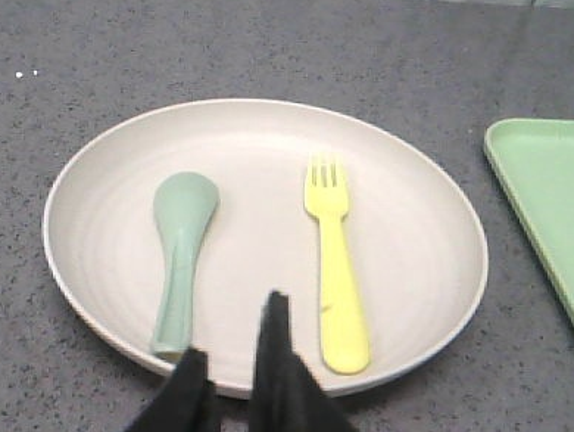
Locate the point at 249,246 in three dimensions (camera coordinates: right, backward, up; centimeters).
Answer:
(-2.1, -39.4, -1.7)

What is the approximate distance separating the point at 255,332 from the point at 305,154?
143 millimetres

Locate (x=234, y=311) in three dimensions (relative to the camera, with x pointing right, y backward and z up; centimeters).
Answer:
(-2.6, -35.7, -4.8)

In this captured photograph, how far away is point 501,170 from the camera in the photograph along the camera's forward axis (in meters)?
0.460

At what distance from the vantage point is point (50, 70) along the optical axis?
0.524 metres

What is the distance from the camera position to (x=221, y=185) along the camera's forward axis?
1.408 feet

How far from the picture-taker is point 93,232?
0.376 meters

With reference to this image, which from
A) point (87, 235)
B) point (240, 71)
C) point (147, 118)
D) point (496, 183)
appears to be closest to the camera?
point (87, 235)

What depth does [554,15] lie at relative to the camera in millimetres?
702

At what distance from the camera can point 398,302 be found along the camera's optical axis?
1.208 feet

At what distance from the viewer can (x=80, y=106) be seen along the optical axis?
0.489m

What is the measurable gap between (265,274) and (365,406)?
0.091 m

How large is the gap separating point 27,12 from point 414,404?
1.496 ft

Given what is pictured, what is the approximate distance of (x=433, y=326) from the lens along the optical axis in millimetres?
342

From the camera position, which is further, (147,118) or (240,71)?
(240,71)

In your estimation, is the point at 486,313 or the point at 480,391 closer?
the point at 480,391

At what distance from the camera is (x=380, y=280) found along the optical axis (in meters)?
0.381

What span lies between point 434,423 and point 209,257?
142 mm

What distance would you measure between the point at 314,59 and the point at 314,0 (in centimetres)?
11.8

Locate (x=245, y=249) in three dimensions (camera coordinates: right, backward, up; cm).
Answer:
(-2.3, -39.2, -1.8)

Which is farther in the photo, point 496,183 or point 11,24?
point 11,24

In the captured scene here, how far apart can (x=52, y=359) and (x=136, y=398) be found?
45 mm

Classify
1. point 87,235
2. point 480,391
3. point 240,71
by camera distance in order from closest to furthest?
point 480,391 < point 87,235 < point 240,71
